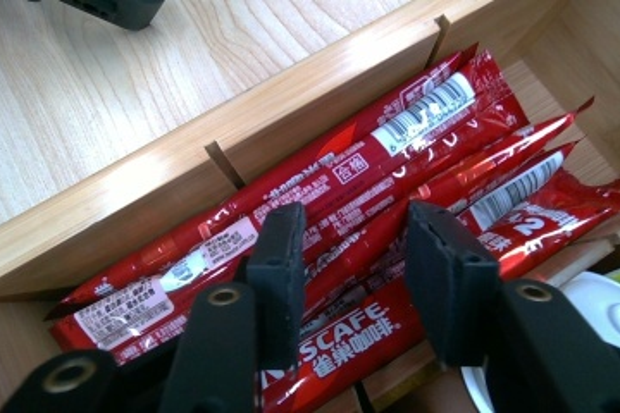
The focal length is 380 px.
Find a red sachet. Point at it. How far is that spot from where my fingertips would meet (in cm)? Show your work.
Where the fingertips would meet: at (352, 228), depth ≈ 11.2 cm
Red sachet: at (169, 246), depth ≈ 10.7 cm
Forward = object depth − fingertip depth = 10.7 − 11.2 = -0.5 cm
Right of the fingertips ≈ -5.3 cm
Down from the fingertips ≈ 0.5 cm
Straight-line distance = √(forward² + right² + down²) = √((-0.5)² + (-5.3)² + 0.5²) = 5.3 cm
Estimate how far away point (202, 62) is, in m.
0.181
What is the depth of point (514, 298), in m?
0.062
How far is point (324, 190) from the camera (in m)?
0.106
